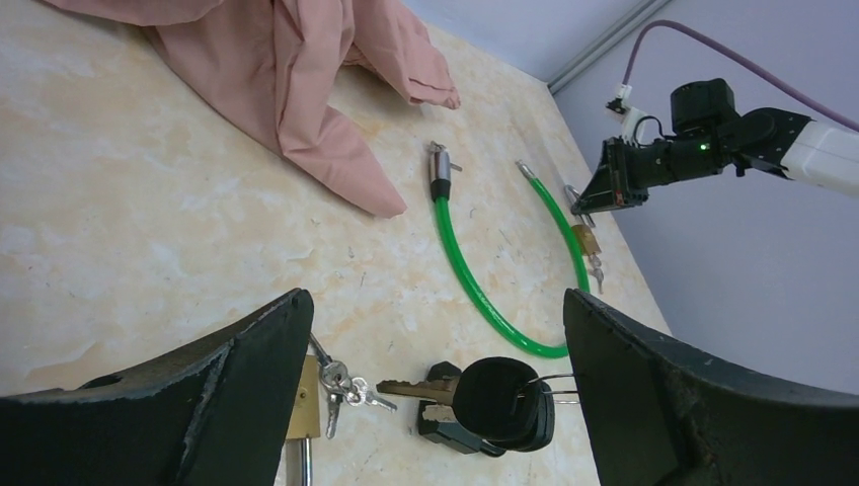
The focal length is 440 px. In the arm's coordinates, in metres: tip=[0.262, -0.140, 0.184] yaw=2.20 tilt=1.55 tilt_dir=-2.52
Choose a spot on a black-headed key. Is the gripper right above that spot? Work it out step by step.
Black-headed key: pixel (490, 397)
Where the gripper would land: (256, 420)
Offset right in the image ≈ 0.036 m
Offset up in the image ≈ -0.022 m, after correcting for the viewing angle (in raw pixels, the point is above the landing spot)
Image right, in the arm's axes = (cos(yaw), sin(yaw)) = (cos(2.20), sin(2.20)) = (-0.589, 0.808)
Image up, in the arm's axes = (-sin(yaw), cos(yaw)) = (-0.808, -0.589)
Move = offset right · image right + offset up · image up = 0.036 · (-0.589, 0.808) + (-0.022) · (-0.808, -0.589) = (-0.003, 0.042) m
Goal = tip + move = (0.262, -0.140) + (-0.003, 0.042) = (0.259, -0.098) m
Length of the move = √((-0.003)² + 0.042²) = 0.042 m
Lined up (within 0.02 m)? 0.042 ≥ 0.02, so no
